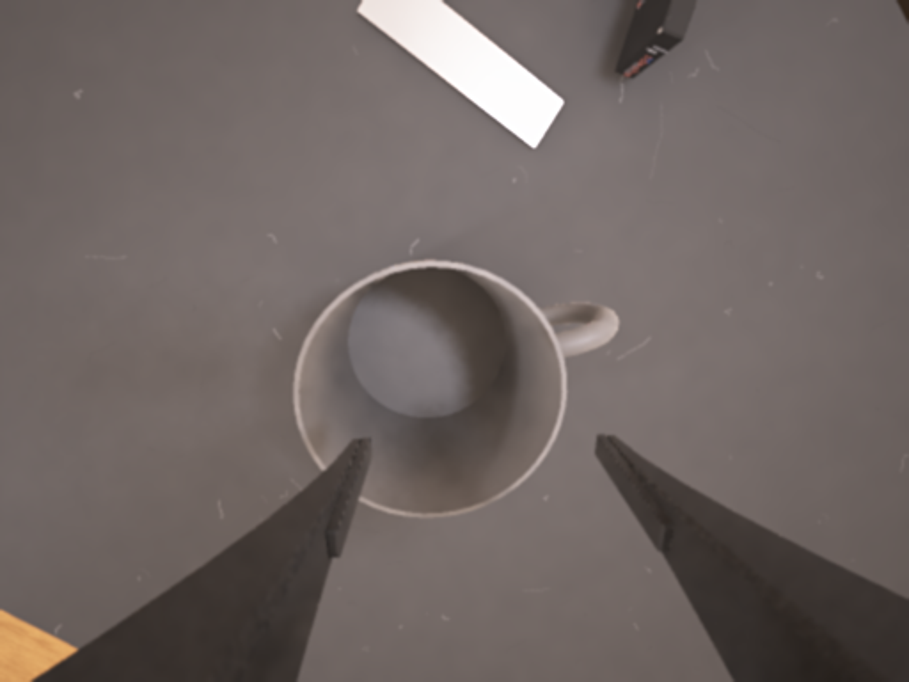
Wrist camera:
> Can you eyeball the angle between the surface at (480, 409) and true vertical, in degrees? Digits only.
5
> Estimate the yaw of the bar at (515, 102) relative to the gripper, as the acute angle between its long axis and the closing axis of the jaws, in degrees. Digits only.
33
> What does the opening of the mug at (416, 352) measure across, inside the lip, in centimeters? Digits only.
9.2
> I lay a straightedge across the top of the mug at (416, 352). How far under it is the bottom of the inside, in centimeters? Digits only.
7.7
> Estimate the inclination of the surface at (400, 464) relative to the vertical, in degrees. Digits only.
2
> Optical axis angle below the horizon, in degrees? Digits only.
75
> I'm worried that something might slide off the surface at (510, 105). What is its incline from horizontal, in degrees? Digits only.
0
